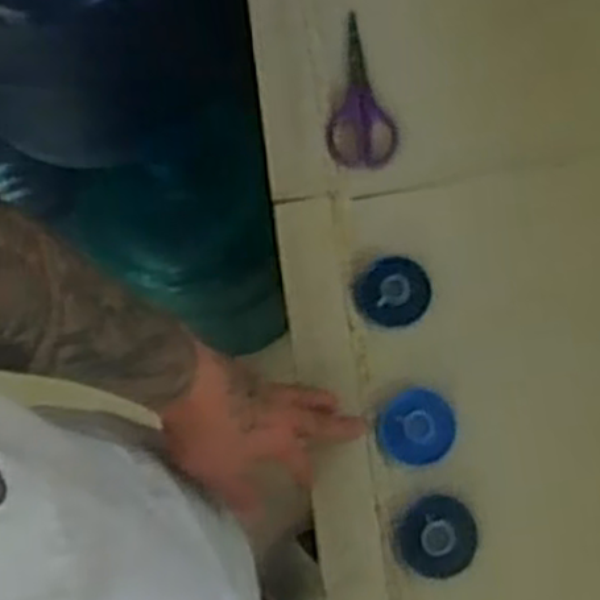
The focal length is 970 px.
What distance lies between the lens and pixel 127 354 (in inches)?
20.95

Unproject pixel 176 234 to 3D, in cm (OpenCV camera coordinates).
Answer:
(-13.6, -7.6, 112.6)

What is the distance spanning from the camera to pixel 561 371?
78.3cm

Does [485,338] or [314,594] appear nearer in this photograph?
[485,338]

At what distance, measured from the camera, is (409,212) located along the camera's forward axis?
794 millimetres

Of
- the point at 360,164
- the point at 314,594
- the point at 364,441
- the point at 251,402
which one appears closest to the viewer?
the point at 251,402

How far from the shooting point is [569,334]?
78.8 centimetres

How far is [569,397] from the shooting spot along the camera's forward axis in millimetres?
780

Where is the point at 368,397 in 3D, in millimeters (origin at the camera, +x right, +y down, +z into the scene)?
(54, 73, 754)

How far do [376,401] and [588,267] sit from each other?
0.212 metres

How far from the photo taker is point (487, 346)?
787mm

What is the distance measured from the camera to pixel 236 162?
3.495 ft

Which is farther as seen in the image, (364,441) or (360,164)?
(360,164)

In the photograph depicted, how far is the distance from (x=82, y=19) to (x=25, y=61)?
0.102 meters

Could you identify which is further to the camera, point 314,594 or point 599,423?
point 314,594

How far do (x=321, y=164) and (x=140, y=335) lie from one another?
311 mm

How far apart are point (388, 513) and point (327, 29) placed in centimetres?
40.6

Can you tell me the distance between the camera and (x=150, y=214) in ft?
3.646

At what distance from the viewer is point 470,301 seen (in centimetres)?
78.9

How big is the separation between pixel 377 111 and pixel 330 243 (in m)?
0.125

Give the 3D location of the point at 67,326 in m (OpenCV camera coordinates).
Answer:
(-0.108, 0.011, 0.489)

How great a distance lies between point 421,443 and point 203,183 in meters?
0.465

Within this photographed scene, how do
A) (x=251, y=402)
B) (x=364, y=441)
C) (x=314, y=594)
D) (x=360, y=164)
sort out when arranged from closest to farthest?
1. (x=251, y=402)
2. (x=364, y=441)
3. (x=360, y=164)
4. (x=314, y=594)
